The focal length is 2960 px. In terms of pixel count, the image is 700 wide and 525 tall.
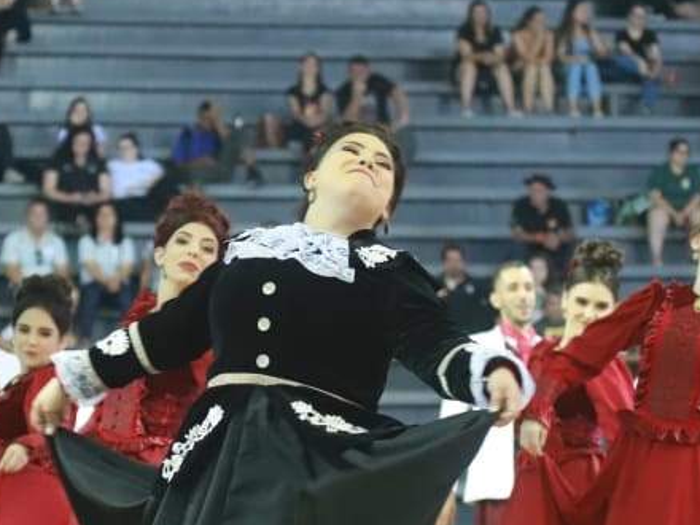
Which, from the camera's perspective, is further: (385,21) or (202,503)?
(385,21)

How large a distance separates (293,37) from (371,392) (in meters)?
17.5

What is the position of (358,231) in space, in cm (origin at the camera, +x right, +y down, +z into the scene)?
(2, -6, 581)

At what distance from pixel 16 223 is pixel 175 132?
2191mm

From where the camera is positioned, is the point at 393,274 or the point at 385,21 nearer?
the point at 393,274

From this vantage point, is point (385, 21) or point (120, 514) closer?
point (120, 514)

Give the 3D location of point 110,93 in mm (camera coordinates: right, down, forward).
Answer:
(-1762, -1246, 21828)

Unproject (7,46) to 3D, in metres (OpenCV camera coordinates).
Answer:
(-2.54, -1.59, 21.95)

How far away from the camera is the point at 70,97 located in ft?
70.8

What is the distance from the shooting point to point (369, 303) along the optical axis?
564 cm

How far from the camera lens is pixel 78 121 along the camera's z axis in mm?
19780

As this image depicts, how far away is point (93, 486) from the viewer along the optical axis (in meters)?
6.08

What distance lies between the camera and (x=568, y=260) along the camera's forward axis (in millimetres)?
19706

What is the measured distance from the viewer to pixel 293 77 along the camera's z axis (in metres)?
22.5

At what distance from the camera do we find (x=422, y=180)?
21629 mm

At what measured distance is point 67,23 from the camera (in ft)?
74.1

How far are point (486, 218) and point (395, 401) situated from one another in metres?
2.38

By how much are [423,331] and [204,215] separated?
1.77m

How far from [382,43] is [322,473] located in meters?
17.6

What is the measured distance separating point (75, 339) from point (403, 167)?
11.6 metres

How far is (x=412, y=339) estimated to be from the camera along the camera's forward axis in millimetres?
5664
